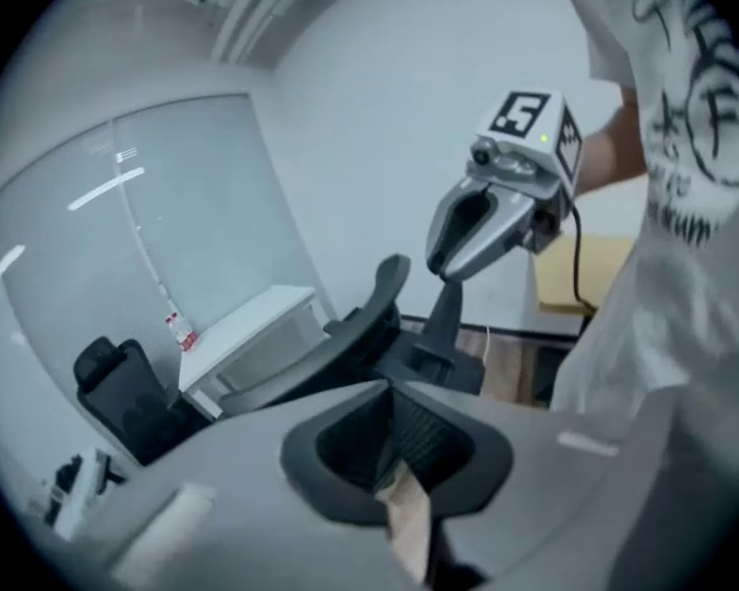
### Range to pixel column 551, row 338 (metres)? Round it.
~1.0 m

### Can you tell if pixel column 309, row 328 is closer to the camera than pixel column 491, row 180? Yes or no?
No

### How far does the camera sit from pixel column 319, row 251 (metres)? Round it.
~1.7 m

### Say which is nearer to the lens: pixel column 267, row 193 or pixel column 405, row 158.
Pixel column 405, row 158

